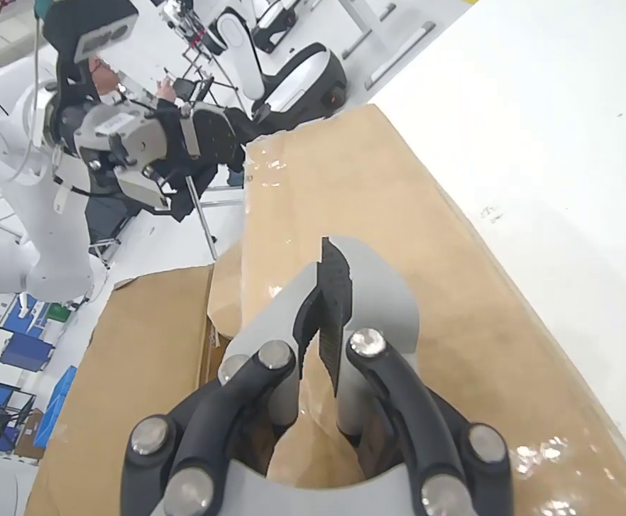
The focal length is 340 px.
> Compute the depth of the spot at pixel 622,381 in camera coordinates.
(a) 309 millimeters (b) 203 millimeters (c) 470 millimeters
(b)
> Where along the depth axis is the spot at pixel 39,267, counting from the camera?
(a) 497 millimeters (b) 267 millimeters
(a)
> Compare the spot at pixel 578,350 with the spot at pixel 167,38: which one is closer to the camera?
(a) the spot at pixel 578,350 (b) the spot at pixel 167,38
(a)
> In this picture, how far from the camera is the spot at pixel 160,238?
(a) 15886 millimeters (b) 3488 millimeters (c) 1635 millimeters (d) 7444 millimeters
(b)
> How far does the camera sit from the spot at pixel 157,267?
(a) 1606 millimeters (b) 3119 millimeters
(b)
